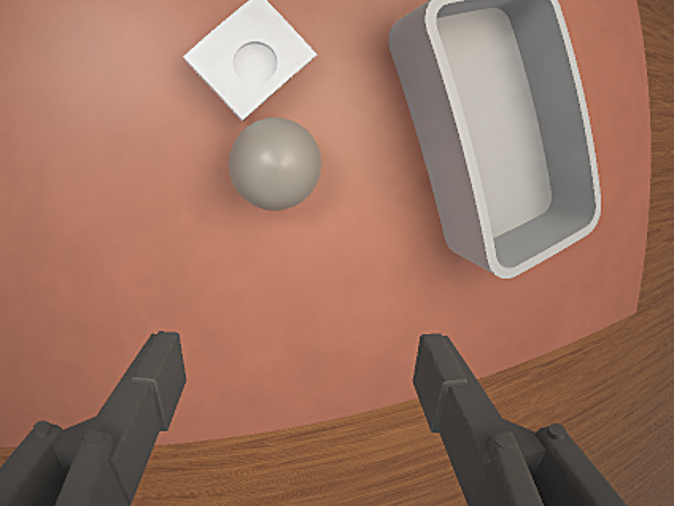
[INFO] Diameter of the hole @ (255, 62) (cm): 3.2 centimetres
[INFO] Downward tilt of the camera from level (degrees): 69°
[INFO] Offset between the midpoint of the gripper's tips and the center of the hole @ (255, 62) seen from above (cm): 12.6 centimetres
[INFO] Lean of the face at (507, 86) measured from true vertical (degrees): 90°
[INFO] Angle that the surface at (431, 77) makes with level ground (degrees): 90°
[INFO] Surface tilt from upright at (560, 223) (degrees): 0°
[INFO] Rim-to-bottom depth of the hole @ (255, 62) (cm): 0.8 centimetres
